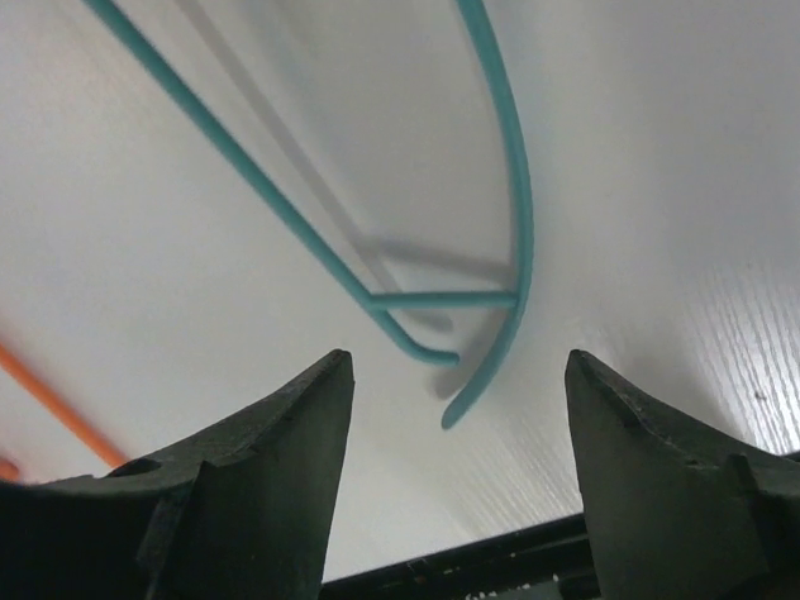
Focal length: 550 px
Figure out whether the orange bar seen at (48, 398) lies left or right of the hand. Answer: Left.
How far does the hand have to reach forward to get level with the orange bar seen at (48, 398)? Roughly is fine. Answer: 54 millimeters.
